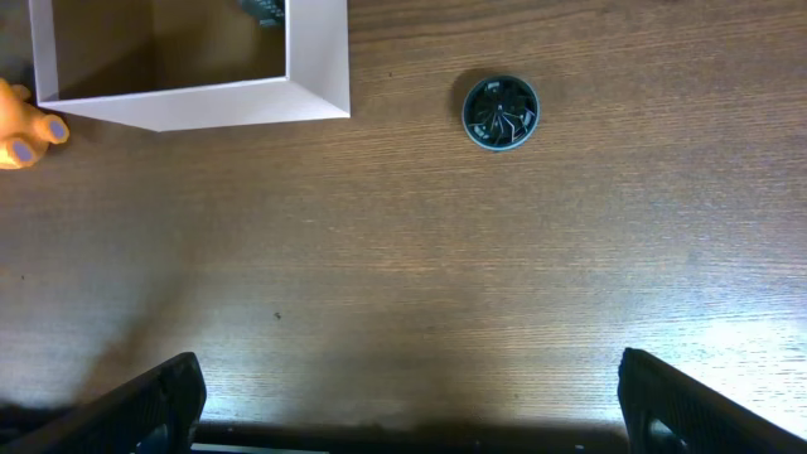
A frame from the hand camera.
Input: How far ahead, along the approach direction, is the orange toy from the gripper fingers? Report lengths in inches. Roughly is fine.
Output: 11
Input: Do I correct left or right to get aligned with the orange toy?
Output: left
